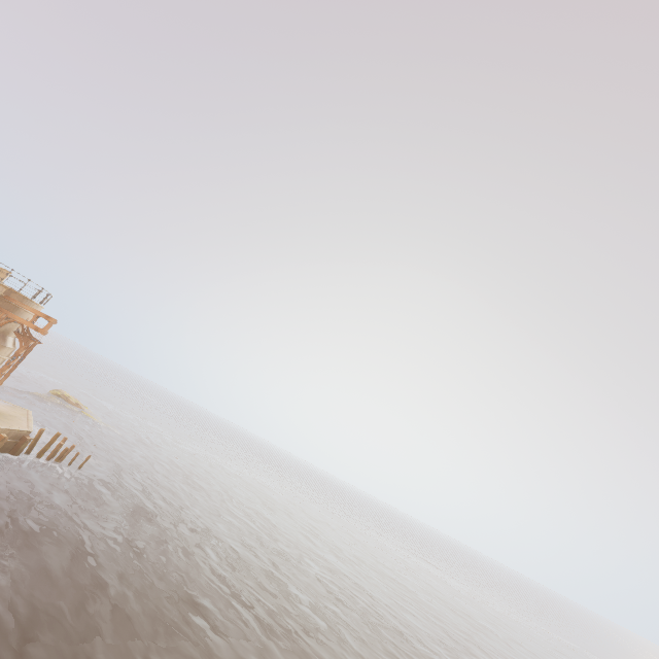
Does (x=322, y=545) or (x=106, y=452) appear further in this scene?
(x=322, y=545)

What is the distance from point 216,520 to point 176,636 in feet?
62.5

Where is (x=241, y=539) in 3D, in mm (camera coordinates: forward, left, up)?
(30125, 8049, -19158)

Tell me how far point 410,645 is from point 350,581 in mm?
9651

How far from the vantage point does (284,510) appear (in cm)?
5491

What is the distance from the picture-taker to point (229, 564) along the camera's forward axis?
23.5 metres

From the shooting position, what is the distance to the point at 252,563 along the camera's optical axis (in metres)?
25.8

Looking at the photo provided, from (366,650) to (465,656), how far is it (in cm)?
1584

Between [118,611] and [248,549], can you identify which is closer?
[118,611]

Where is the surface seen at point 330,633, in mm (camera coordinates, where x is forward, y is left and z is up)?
(21078, -33, -19464)

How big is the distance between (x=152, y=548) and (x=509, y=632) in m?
58.4

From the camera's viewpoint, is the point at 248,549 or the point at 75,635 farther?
the point at 248,549

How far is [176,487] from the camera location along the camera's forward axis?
3572cm

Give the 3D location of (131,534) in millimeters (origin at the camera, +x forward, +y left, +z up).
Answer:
(20531, 12351, -12800)

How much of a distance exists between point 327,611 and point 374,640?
144 inches

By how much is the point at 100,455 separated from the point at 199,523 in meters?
13.3

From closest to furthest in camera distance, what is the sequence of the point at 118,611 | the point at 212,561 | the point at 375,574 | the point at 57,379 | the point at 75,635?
the point at 75,635 < the point at 118,611 < the point at 212,561 < the point at 375,574 < the point at 57,379

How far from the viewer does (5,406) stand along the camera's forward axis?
938 inches

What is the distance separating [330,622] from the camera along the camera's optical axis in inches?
892

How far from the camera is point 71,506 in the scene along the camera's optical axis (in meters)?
20.3

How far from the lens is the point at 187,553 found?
2197cm

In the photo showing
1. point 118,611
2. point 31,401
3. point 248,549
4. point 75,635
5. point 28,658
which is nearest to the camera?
point 28,658

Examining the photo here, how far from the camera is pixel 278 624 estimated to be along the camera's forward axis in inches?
749
